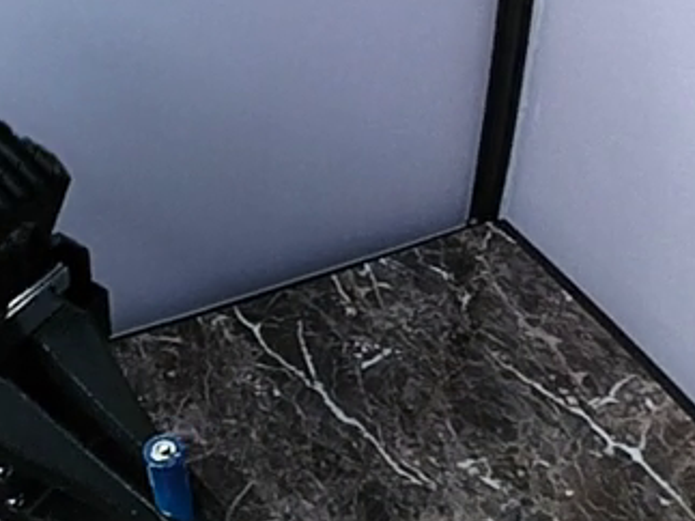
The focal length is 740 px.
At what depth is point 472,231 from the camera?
90.7 centimetres

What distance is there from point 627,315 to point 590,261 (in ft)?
0.25

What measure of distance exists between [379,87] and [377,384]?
1.035 feet

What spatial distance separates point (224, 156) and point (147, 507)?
0.57 meters

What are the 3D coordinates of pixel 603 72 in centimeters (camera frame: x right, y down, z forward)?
(27.6, -19.2, 73.5)

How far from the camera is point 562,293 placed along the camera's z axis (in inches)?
32.56

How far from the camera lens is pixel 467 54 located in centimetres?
82.9

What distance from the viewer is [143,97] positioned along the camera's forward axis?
0.65 meters

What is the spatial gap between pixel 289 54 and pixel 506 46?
279 millimetres

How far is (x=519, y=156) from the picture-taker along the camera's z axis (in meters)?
0.90

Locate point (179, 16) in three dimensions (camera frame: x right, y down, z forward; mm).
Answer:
(-147, -219, 623)

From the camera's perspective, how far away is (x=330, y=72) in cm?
74.3

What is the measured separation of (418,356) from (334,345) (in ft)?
0.28

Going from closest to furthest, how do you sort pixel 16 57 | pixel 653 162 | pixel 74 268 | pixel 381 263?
pixel 74 268
pixel 16 57
pixel 653 162
pixel 381 263

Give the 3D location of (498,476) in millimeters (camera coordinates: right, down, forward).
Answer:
(139, 192, 637)

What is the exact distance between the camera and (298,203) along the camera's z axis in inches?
32.20

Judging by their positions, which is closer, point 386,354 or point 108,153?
point 108,153

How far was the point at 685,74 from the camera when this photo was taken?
640mm

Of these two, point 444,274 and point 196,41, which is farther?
point 444,274

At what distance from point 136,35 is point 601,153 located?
500 millimetres

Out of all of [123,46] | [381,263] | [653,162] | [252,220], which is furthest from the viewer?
[381,263]

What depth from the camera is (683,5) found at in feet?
2.02

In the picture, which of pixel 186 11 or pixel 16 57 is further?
pixel 186 11
